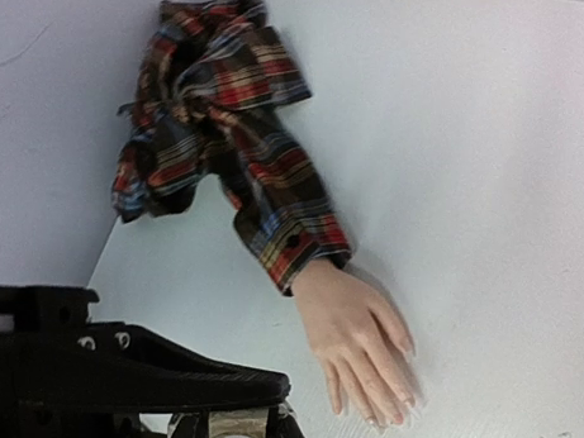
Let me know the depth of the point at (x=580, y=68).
From the viewpoint of this photo, the point at (x=580, y=68) is 0.398 meters away.
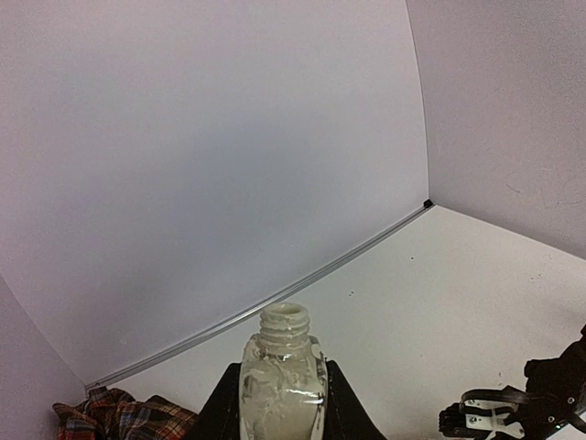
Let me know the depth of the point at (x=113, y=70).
From the viewpoint of this photo, the point at (x=113, y=70) is 0.451 meters away.
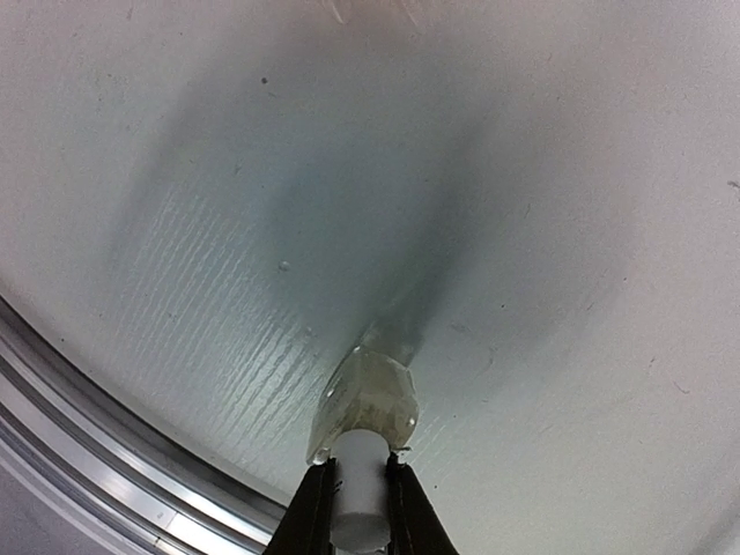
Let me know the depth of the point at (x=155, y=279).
From the viewpoint of this photo, the point at (x=155, y=279) is 0.129 meters away.
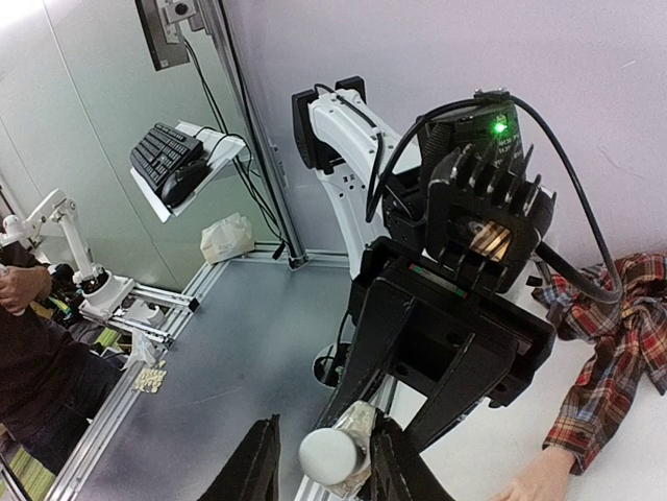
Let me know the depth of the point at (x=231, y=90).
From the viewpoint of this photo, the point at (x=231, y=90) is 0.627 meters away.
